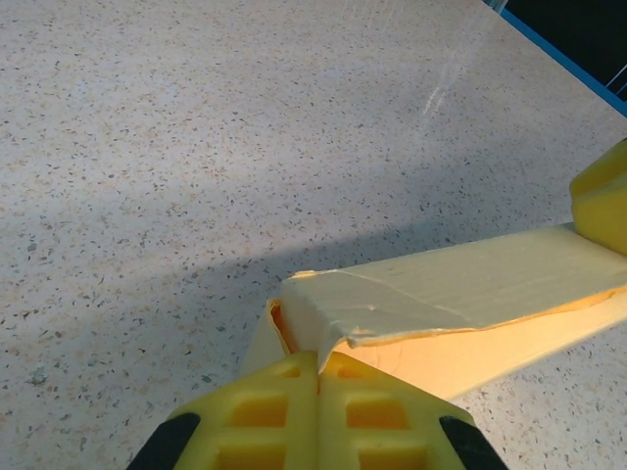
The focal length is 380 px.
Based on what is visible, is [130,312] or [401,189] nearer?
[130,312]

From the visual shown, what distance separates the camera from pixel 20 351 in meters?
0.172

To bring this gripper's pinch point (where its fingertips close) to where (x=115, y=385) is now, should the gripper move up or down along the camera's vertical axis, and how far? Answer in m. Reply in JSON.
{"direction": "down", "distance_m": 0.035}

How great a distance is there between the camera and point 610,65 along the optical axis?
0.549m

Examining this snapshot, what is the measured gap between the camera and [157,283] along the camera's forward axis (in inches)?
8.14

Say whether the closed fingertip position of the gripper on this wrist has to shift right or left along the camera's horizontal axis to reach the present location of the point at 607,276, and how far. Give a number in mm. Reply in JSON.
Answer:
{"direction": "right", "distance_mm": 98}

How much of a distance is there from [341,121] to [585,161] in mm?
271

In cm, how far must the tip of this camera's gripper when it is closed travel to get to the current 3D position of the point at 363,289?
2.6

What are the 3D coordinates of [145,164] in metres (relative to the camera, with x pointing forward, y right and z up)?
(0.253, -0.112, 0.047)

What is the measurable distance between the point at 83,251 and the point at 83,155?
7.5cm

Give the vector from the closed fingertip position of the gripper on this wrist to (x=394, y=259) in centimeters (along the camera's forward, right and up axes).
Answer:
(3.3, 2.5, 2.6)

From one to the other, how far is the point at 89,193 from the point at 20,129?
7.1 cm

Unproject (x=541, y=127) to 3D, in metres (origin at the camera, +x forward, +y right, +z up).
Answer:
(0.418, 0.252, 0.118)

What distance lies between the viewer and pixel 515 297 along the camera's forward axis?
4.48 inches

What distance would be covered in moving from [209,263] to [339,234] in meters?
0.088

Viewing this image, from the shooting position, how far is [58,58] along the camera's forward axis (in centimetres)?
29.4

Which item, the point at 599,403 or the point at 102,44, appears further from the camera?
the point at 102,44

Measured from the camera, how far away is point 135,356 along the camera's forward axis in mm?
182

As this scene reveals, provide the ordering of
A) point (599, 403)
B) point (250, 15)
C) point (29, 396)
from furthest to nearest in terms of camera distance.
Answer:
point (250, 15)
point (599, 403)
point (29, 396)

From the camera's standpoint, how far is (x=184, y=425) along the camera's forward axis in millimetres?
60

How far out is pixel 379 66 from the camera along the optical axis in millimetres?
410

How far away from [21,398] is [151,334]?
5.6 cm

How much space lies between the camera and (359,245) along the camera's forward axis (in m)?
0.257

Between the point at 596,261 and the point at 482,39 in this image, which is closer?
the point at 596,261

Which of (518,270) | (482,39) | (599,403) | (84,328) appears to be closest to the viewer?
(518,270)

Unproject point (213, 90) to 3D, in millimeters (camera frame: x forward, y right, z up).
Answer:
(316, -83, 120)
